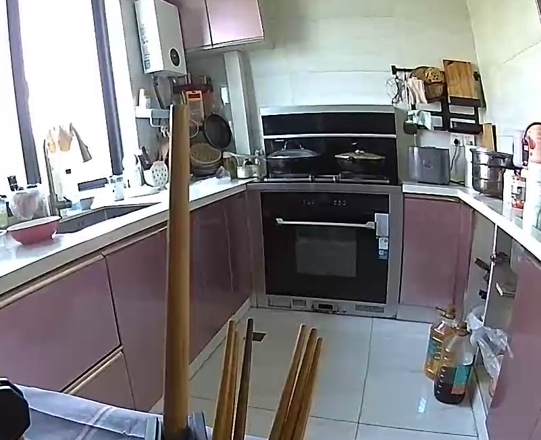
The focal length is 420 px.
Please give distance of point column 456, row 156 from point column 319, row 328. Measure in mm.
~1418 millimetres
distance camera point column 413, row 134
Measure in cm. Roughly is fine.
Its depth is about 268 centimetres.
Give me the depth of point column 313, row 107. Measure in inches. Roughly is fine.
Looks like 108 inches.
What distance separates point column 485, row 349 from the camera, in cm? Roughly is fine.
Looks like 145 centimetres.
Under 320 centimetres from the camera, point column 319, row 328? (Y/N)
Y
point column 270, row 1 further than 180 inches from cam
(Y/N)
N
